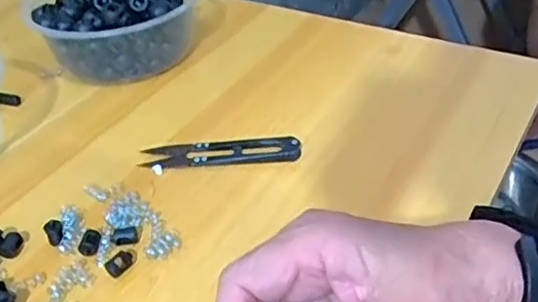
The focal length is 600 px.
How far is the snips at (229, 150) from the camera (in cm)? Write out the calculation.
Opposite edges: (140, 152), (301, 143)
Physical size ≈ 10.1 cm
Size in pixels = √((301 - 140)² + (152 - 143)²) = 161 px
Distance from the camera = focal length × physical size / size in pixels = 600 × 10.1 / 161 = 37.6 cm
